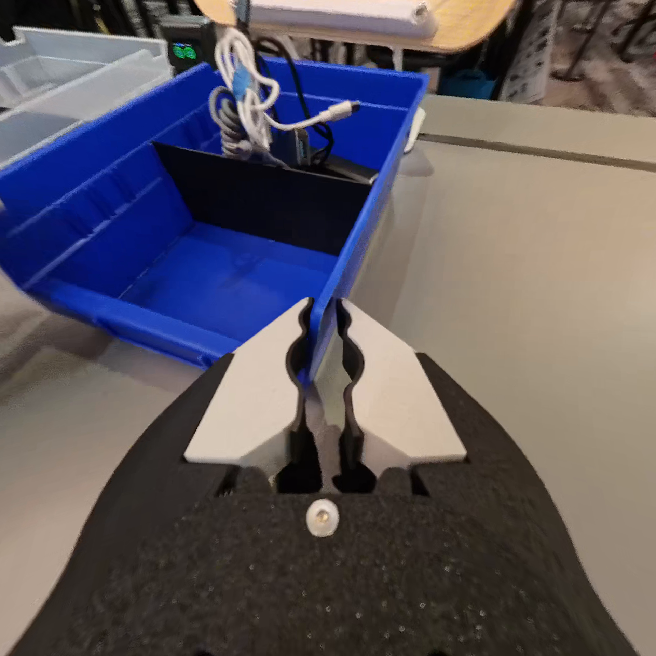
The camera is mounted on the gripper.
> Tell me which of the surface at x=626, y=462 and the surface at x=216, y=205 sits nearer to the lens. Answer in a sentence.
That would be the surface at x=626, y=462.
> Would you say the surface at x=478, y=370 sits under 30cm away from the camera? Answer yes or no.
yes
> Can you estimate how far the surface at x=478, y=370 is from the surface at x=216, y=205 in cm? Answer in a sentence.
The distance is about 26.9cm.
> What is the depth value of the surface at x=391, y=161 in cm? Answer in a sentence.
It's 17.8cm away.
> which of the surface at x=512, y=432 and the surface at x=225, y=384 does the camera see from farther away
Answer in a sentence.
The surface at x=512, y=432 is farther.
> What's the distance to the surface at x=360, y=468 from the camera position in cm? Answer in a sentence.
It's roughly 16.7cm from the lens.
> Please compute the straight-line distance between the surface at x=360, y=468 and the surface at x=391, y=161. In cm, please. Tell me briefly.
Estimated: 19.5cm.
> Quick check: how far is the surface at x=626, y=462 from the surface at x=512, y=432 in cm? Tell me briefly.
Looks like 6.6cm.
